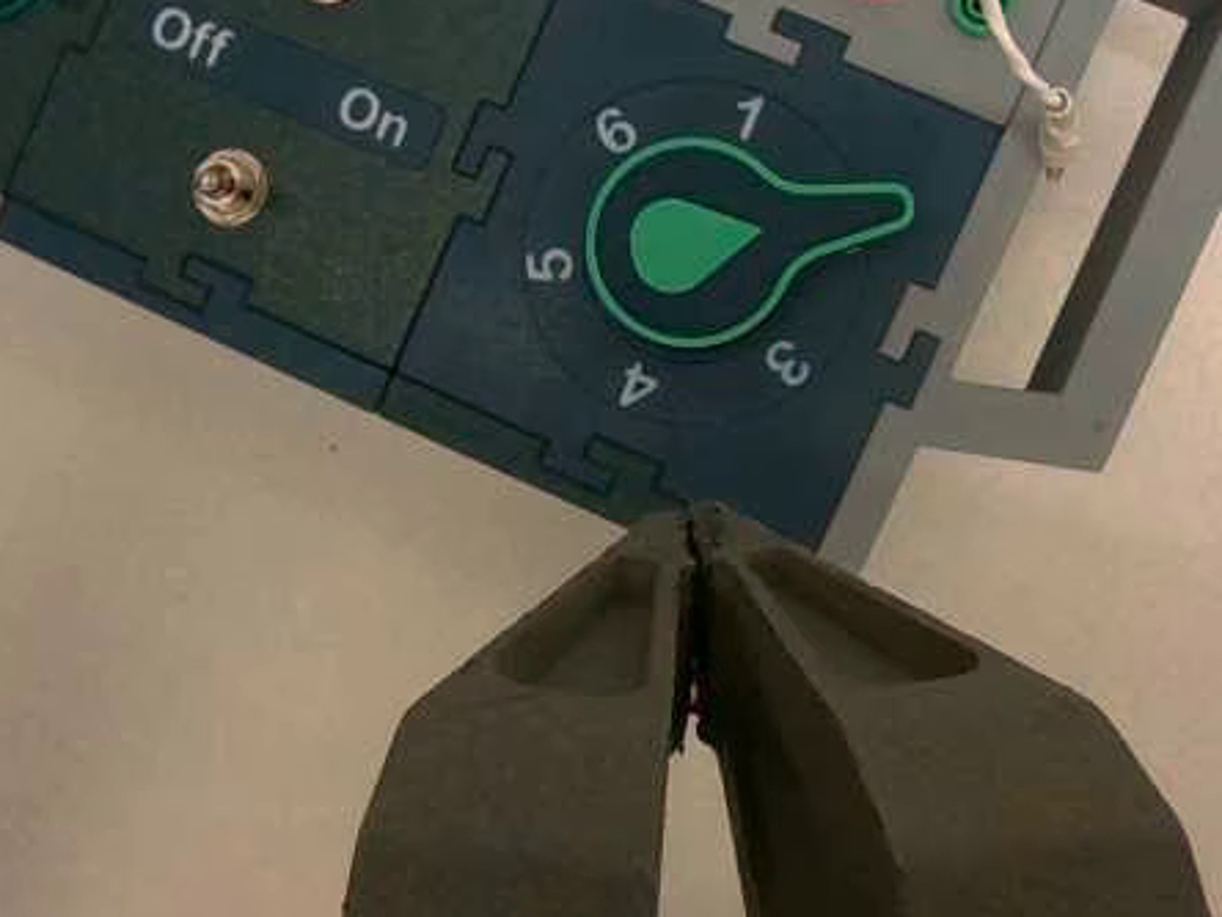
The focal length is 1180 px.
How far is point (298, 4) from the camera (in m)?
0.257
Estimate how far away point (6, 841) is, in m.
0.354
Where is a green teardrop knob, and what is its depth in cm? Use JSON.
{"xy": [705, 249], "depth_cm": 22.7}
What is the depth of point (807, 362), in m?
0.246
